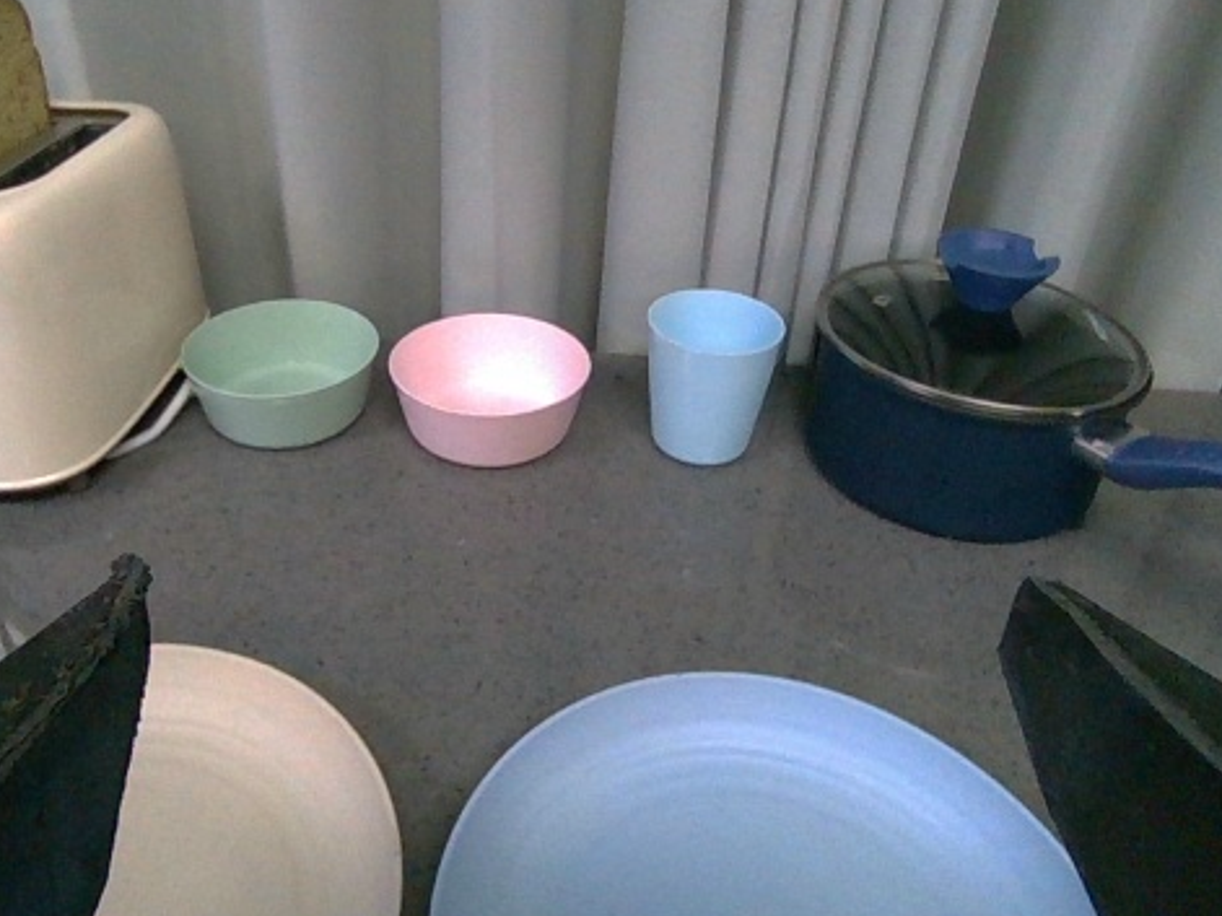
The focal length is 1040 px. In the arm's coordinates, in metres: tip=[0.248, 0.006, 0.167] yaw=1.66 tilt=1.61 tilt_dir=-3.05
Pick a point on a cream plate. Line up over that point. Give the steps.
Cream plate: at (263, 847)
Going straight down, the gripper lands: below the picture
Gap right in the picture ≈ -0.094 m
Gap up in the picture ≈ 0.169 m
Picture right, in the arm's axes = (cos(yaw), sin(yaw)) = (cos(1.66), sin(1.66)) = (-0.089, 0.996)
Picture up, in the arm's axes = (-sin(yaw), cos(yaw)) = (-0.996, -0.089)
Move = gap right * picture right + gap up * picture up = -0.094 * (-0.089, 0.996) + 0.169 * (-0.996, -0.089) = (-0.160, -0.109) m
New position = tip + move = (0.248, 0.006) + (-0.160, -0.109) = (0.088, -0.103) m
Length of the move = sqrt((-0.160)^2 + (-0.109)^2) = 0.194 m
Lined up before moving (within 0.02 m)? 0.194 >= 0.02, so no
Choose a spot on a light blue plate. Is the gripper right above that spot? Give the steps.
Light blue plate: at (769, 847)
Going straight down, the gripper lands: below the picture
Gap right in the picture ≈ 0.089 m
Gap up in the picture ≈ 0.176 m
Picture right, in the arm's axes = (cos(yaw), sin(yaw)) = (cos(1.66), sin(1.66)) = (-0.089, 0.996)
Picture up, in the arm's axes = (-sin(yaw), cos(yaw)) = (-0.996, -0.089)
Move = gap right * picture right + gap up * picture up = 0.089 * (-0.089, 0.996) + 0.176 * (-0.996, -0.089) = (-0.183, 0.073) m
New position = tip + move = (0.248, 0.006) + (-0.183, 0.073) = (0.065, 0.079) m
Length of the move = sqrt((-0.183)^2 + 0.073^2) = 0.197 m
Lined up (within 0.02 m)? 0.197 >= 0.02, so no
